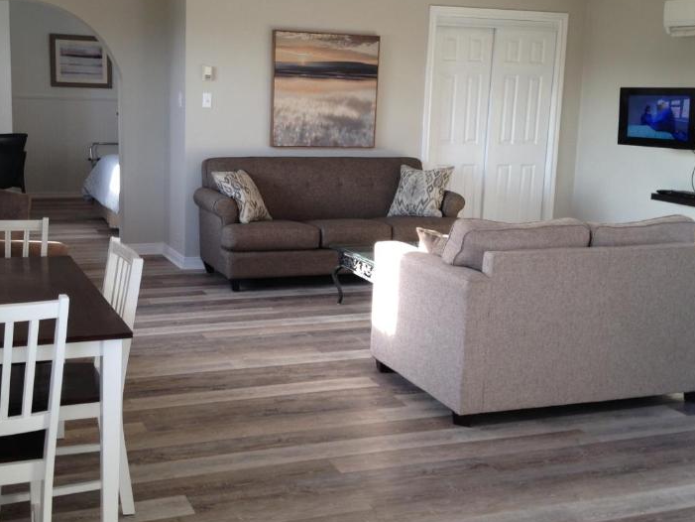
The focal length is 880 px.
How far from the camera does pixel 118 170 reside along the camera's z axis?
8010 mm

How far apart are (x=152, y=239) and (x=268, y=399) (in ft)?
11.6

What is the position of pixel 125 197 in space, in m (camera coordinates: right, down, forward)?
(-1.81, -0.51, 7.14)

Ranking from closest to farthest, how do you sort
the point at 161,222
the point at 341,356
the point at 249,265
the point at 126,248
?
the point at 126,248, the point at 341,356, the point at 249,265, the point at 161,222

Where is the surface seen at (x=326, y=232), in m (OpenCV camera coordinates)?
(-0.15, -0.20, 6.29)

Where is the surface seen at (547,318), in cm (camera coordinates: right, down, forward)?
(86, 24, 383)

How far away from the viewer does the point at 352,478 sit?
3.35m

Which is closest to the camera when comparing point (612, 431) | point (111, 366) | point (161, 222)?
point (111, 366)

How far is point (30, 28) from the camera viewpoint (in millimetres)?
10272

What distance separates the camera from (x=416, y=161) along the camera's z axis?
7280 mm

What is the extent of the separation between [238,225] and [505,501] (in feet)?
11.1

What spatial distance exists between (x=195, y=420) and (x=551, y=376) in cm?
157

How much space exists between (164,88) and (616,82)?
12.4 ft

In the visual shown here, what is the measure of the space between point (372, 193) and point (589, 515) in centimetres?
418

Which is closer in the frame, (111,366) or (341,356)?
(111,366)

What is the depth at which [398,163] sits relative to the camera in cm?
718

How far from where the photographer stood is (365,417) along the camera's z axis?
3.97 m

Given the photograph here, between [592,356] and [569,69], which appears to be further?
[569,69]

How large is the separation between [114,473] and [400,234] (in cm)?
413

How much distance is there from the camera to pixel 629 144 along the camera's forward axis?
23.4ft

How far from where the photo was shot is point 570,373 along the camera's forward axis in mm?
3971

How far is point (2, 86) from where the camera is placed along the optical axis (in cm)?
951

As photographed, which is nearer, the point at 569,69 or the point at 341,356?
the point at 341,356
